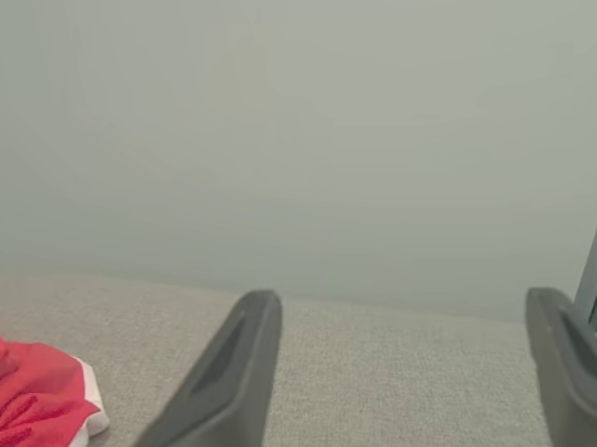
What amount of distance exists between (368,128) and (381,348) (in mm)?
335

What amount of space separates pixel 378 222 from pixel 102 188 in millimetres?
301

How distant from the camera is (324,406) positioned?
0.321 m

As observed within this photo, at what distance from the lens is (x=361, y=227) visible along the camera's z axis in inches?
27.87

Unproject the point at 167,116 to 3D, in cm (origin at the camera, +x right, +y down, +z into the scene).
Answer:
(-13.1, -11.0, 68.3)

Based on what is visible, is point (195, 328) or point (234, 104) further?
point (234, 104)

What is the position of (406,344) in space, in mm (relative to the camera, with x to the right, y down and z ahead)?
(70, 80, 395)

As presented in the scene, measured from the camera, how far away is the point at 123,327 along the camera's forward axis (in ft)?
1.300

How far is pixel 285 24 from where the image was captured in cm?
63.9

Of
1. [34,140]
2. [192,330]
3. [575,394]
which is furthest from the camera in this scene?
[34,140]

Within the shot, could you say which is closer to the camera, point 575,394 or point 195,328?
point 575,394

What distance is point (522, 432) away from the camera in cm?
30.5

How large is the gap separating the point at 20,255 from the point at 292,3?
1.352 ft

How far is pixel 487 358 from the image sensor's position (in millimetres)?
382

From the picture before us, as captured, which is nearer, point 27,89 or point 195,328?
point 195,328

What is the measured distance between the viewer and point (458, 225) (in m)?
0.697

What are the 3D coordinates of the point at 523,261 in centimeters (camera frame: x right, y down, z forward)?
(26.8, 4.6, 70.6)

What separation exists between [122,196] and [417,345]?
1.419 ft

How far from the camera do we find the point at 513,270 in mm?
710

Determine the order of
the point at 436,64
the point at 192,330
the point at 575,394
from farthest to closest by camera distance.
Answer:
the point at 436,64
the point at 192,330
the point at 575,394

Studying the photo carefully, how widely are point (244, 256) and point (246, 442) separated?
0.653 metres

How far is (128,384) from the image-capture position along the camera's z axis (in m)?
0.334

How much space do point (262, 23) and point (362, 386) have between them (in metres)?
0.421
